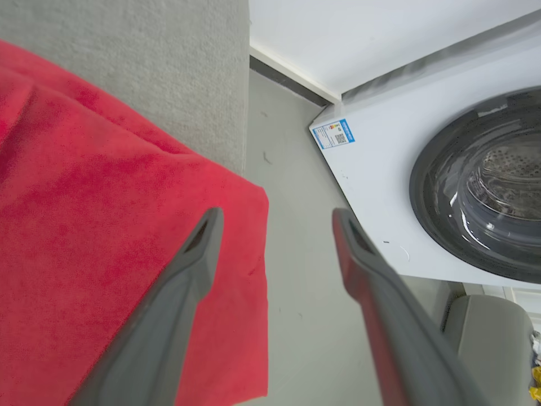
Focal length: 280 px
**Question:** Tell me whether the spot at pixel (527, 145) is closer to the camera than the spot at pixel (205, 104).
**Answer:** Nope.

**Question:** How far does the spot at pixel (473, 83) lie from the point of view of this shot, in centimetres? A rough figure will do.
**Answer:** 51

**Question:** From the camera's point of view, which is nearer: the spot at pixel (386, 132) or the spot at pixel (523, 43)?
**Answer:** spot at pixel (523, 43)

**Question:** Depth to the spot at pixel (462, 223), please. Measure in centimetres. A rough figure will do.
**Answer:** 67

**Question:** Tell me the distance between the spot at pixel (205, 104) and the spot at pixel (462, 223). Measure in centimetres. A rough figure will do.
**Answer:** 71

